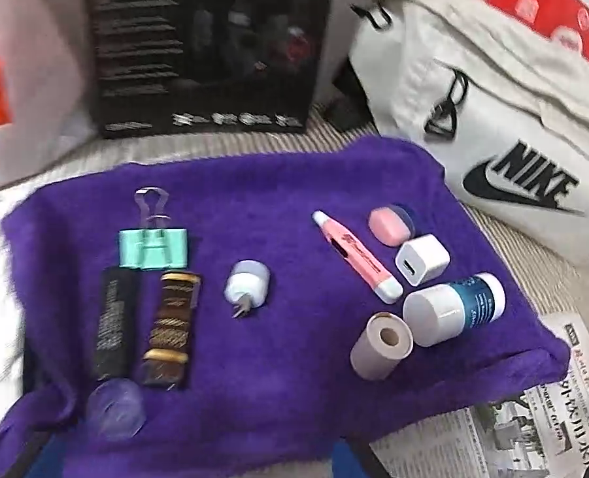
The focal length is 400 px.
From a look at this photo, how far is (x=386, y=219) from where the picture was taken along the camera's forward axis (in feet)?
1.02

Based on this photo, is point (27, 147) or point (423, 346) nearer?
point (423, 346)

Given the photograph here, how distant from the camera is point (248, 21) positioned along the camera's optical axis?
1.037ft

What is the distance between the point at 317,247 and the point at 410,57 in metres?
0.20

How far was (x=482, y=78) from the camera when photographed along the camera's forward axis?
0.32 m

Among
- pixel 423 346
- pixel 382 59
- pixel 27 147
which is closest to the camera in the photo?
pixel 423 346

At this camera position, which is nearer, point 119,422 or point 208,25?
point 119,422

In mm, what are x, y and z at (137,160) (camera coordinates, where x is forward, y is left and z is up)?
(348, 140, 78)

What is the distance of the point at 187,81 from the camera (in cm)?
34.4

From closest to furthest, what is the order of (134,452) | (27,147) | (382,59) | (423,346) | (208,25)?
(134,452) < (423,346) < (27,147) < (208,25) < (382,59)

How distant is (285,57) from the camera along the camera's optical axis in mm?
352

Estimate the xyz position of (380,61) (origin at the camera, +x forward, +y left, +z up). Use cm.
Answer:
(38.1, -9.6, 18.5)

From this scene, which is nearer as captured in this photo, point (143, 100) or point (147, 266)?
point (147, 266)

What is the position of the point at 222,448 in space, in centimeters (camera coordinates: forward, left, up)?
(16.0, 3.0, -9.4)

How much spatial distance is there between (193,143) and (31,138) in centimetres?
15.3

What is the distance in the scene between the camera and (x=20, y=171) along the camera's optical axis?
29.2 cm

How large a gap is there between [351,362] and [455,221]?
166mm

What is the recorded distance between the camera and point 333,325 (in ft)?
0.83

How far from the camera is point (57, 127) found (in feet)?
1.00

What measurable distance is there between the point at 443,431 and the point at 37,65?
15.04 inches

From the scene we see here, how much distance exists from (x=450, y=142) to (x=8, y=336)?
392 mm

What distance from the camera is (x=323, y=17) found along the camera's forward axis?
330 mm

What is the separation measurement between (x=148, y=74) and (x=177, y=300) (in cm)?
22.1
